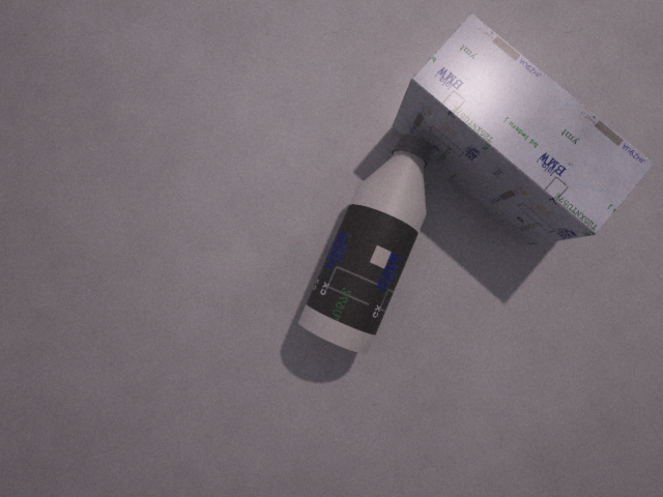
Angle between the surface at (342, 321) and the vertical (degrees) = 89
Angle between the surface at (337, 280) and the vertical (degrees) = 59
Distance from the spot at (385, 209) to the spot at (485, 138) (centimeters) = 7.9
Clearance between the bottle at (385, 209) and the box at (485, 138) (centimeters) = 0.5
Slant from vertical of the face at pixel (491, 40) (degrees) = 90
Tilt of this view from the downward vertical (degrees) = 4
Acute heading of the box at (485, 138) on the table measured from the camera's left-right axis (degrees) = 42
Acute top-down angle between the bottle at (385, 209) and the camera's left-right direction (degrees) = 67
